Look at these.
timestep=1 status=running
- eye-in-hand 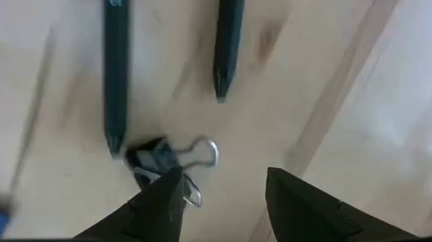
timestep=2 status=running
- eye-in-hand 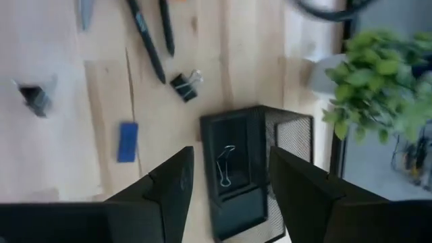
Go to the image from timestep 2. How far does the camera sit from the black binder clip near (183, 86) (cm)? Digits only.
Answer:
27.4
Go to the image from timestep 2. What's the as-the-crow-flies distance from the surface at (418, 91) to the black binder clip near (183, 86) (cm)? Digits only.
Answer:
25.9
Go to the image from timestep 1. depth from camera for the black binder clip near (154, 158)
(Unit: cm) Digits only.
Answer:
12.6
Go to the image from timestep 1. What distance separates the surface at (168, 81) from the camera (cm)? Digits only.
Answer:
12.4
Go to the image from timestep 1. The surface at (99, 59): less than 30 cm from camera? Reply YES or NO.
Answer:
YES
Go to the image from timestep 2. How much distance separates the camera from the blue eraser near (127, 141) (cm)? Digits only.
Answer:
26.1
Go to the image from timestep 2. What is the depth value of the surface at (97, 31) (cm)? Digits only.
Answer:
22.9
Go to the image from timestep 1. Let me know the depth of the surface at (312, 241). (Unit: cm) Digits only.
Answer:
7.3
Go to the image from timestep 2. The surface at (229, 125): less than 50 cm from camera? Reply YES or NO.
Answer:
YES
